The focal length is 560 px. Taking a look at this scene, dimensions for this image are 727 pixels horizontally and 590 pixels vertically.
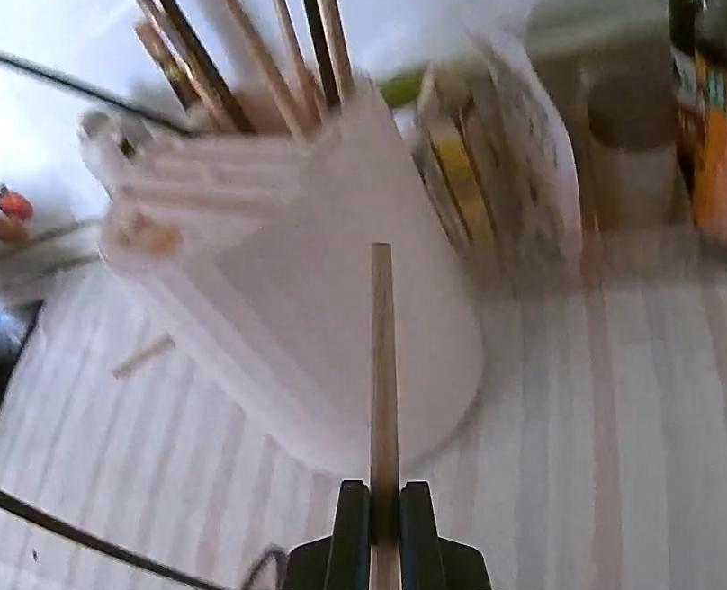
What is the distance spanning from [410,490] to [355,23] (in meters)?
0.385

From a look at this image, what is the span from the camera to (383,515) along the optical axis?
0.366 feet

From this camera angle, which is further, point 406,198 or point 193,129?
point 193,129

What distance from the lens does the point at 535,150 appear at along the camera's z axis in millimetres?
312

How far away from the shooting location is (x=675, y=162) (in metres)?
0.298

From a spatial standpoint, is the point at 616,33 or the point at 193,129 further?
the point at 616,33

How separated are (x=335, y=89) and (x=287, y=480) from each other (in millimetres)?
258

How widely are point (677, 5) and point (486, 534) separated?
0.359 metres

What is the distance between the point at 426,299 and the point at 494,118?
0.146 metres

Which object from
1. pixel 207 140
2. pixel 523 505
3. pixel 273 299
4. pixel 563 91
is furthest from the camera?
pixel 563 91

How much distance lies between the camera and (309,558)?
0.092 m

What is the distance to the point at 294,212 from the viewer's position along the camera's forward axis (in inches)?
8.02

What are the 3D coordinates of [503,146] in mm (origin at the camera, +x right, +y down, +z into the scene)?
(90, -99, 346)

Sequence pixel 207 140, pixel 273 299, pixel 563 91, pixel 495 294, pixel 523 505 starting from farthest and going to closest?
1. pixel 495 294
2. pixel 563 91
3. pixel 523 505
4. pixel 207 140
5. pixel 273 299

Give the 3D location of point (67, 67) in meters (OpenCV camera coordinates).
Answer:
(-0.282, -0.226, 0.447)

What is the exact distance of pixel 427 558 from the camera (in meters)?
0.087

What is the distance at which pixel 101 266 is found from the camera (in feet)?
2.115

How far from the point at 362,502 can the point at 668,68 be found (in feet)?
1.254

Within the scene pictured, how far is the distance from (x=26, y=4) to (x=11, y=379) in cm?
43.7

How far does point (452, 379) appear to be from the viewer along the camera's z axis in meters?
0.313

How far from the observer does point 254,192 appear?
0.214 metres

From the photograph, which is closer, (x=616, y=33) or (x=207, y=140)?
(x=207, y=140)

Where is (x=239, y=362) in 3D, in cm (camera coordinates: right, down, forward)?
(-5.7, 3.0, 25.1)
